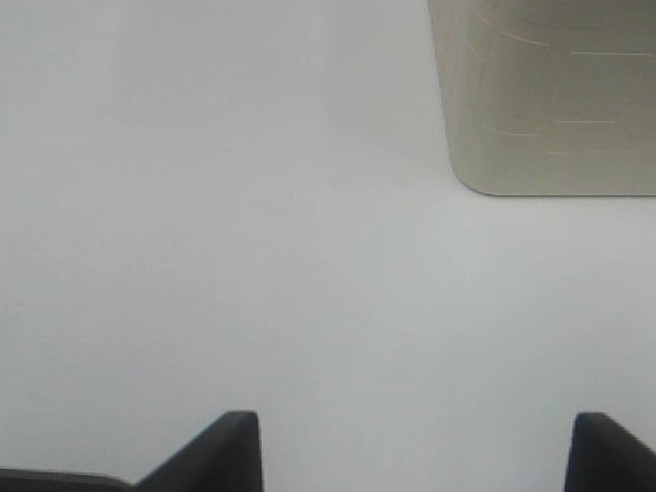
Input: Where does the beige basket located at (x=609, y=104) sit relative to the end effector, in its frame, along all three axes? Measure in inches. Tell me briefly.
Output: 4.0 inches right, 1.7 inches up and 9.1 inches forward.
